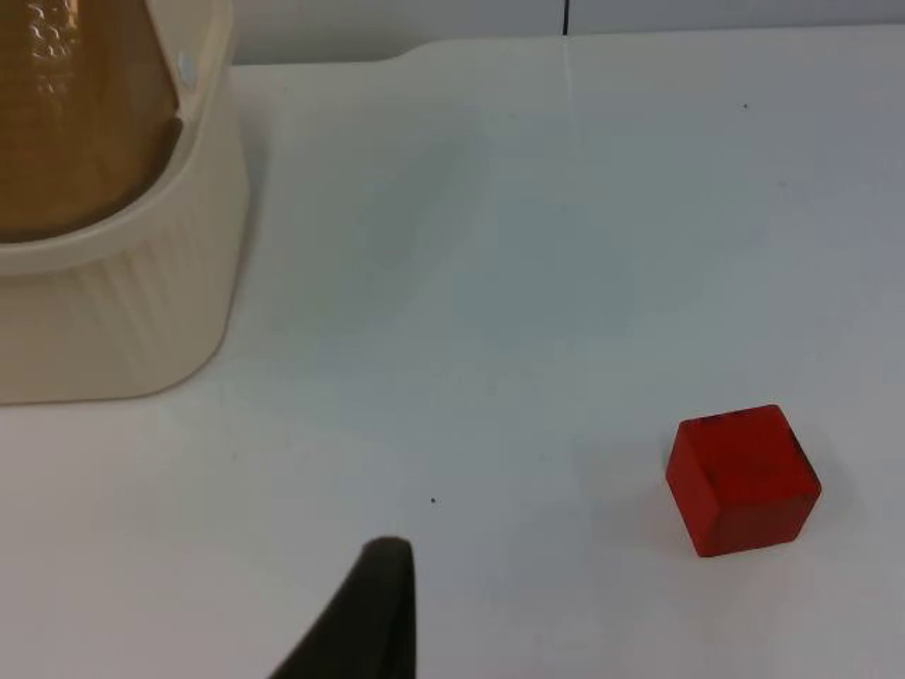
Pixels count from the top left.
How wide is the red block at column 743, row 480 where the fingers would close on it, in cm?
approx. 6.7 centimeters

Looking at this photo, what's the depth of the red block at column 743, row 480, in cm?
approx. 37.2 centimeters

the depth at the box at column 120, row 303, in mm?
approx. 421 millimeters

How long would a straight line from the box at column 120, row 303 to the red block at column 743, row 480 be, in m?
approx. 0.300 meters

